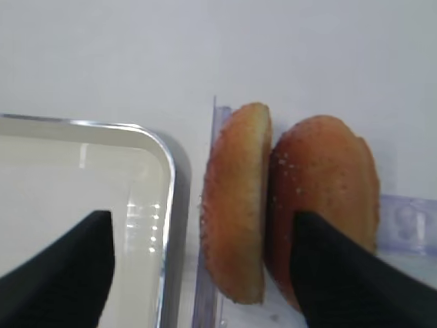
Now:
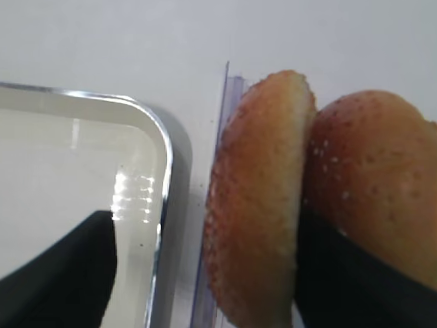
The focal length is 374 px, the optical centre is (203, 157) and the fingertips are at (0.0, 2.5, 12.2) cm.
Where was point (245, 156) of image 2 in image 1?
[223, 164]
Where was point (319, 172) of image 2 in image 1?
[282, 175]
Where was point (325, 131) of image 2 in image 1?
[285, 146]
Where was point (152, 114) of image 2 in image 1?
[157, 138]
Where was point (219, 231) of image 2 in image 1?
[209, 220]
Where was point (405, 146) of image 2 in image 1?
[336, 154]
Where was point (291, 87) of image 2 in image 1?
[256, 114]
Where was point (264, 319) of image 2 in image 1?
[243, 282]
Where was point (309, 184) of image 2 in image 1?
[275, 184]
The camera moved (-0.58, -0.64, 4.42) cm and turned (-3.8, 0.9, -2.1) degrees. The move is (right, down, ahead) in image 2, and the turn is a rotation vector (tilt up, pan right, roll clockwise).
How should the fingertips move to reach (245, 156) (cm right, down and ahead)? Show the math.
Same point in image 1: (223, 164)
Lens distortion: small
Without the rotation = (223, 164) rotated by (3.8, -0.9, 2.1) degrees = (217, 140)
Disparity in x = 217 - 245 = -28 px
Pixels from centre = 217 - 203 = 14 px
Depth = (focal length · move right - pixels from centre · move ahead) / disparity = (374 · (-0.58) - 14 · 4.42) / (-28) = (-216.92 - 61.88) / (-28) = -278.8 / (-28) = 10.0 cm
Right of the camera = (x - centre x) · depth / focal length = (245 - 203) · 10.0 / 374 = 1.1 cm
Down from the camera = (y - centre y) · depth / focal length = (156 - 157) · 10.0 / 374 = 0.0 cm
From the fingertips = (right, down, depth) - fingertips = (1.1, 0.0, 10.0) - (0.0, 2.5, 12.2) = (1.1, -2.5, -2.2) cm
Between the fingers? no
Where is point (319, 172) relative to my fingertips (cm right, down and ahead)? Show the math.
Same point in image 1: (282, 175)
Lens distortion: small
Without the rotation = (282, 175) rotated by (3.8, -0.9, 2.1) degrees = (276, 153)
Disparity in x = 276 - 319 = -43 px
Pixels from centre = 276 - 203 = 73 px
Depth = (focal length · move right - pixels from centre · move ahead) / disparity = (374 · (-0.58) - 73 · 4.42) / (-43) = (-216.92 - 322.66) / (-43) = -539.58 / (-43) = 12.5 cm
Right of the camera = (x - centre x) · depth / focal length = (319 - 203) · 12.5 / 374 = 3.9 cm
Down from the camera = (y - centre y) · depth / focal length = (172 - 157) · 12.5 / 374 = 0.5 cm
From the fingertips = (right, down, depth) - fingertips = (3.9, 0.5, 12.5) - (0.0, 2.5, 12.2) = (3.9, -2.0, 0.3) cm
Between the fingers? no
